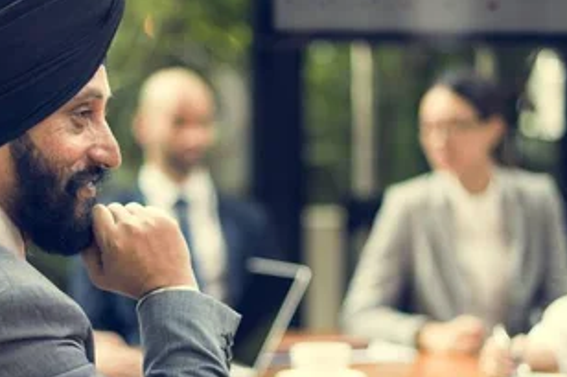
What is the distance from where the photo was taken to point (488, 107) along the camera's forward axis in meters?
4.29

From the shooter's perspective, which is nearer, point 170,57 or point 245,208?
point 245,208

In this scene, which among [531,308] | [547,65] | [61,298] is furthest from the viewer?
[547,65]

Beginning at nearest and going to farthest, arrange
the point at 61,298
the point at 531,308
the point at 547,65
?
the point at 61,298, the point at 531,308, the point at 547,65

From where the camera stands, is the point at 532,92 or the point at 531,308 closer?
the point at 531,308

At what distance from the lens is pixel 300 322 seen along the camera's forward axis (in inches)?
196

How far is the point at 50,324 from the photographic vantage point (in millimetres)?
1653

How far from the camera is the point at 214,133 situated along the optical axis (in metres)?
5.18

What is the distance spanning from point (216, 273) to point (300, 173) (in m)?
0.62

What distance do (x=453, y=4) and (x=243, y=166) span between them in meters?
1.21

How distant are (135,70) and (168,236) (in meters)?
3.21

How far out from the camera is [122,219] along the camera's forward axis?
1.99 metres

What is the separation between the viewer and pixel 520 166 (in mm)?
4976

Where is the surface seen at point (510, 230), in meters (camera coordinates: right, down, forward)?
(0.69, 0.13, 4.24)

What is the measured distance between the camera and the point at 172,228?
1.99 m

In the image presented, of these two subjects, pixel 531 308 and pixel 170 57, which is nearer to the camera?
pixel 531 308

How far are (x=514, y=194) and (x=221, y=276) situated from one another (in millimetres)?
940

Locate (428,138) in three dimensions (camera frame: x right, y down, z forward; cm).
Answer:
(45, -15, 436)

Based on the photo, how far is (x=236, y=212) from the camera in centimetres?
443

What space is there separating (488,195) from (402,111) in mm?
787

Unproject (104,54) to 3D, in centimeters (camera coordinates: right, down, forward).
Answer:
(-24, -18, 184)

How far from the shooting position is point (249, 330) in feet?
10.6

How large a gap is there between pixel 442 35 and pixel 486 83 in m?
0.20
